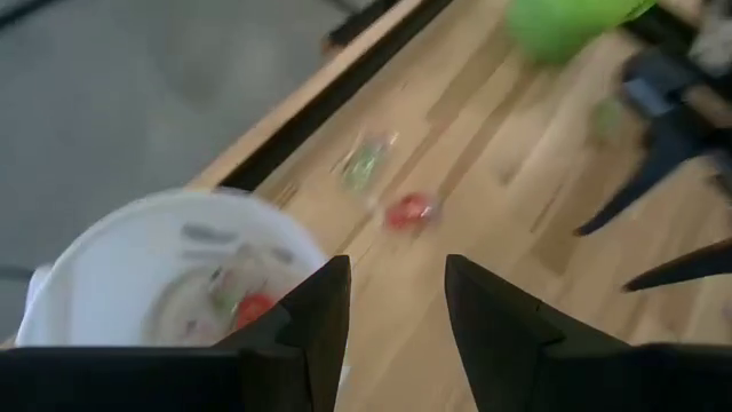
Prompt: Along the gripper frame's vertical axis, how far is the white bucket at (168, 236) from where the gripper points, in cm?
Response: 3.7 cm down

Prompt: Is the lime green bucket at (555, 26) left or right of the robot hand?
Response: right

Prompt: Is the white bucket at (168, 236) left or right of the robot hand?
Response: left

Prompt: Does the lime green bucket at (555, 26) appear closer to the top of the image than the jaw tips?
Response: yes

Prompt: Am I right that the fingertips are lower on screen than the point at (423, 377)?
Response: no

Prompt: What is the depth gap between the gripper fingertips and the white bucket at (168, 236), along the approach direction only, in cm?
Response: 10.8 cm

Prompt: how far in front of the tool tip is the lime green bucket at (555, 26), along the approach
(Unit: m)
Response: 0.359 m

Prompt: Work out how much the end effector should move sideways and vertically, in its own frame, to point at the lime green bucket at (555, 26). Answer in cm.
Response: 19.7 cm to the right / 10.7 cm up

